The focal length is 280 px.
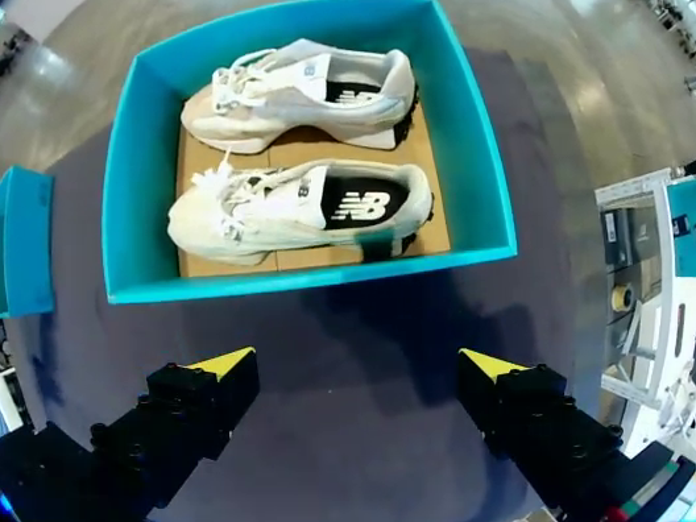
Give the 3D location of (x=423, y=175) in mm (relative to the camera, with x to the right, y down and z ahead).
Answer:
(59, -67, 205)

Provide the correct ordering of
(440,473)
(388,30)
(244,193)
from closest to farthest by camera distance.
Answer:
(244,193) < (388,30) < (440,473)

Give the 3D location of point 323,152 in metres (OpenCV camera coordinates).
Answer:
(-0.031, -0.135, 0.327)

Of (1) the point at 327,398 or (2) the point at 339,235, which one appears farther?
(1) the point at 327,398

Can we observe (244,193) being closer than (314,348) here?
Yes

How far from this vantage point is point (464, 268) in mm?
330

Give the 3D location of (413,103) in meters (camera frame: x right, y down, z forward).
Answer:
(0.087, -0.215, 0.327)

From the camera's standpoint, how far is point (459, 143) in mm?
248

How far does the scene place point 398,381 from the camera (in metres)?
0.329

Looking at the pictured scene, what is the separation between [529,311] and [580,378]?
8.16 inches

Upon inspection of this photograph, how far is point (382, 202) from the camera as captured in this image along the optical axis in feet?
0.921

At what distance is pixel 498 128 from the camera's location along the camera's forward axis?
332mm

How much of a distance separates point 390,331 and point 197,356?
26.5 centimetres

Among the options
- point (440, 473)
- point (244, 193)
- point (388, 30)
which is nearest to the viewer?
point (244, 193)

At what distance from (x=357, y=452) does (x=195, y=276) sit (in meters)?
0.329

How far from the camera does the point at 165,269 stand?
0.295 m

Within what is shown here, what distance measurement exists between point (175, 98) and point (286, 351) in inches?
15.64

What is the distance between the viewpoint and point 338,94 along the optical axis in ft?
0.929

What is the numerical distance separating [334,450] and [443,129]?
0.441 metres

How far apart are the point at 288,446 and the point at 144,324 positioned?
10.86 inches

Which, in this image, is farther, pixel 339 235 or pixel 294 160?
pixel 294 160

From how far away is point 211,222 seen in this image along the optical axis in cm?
24.9

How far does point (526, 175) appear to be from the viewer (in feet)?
1.088
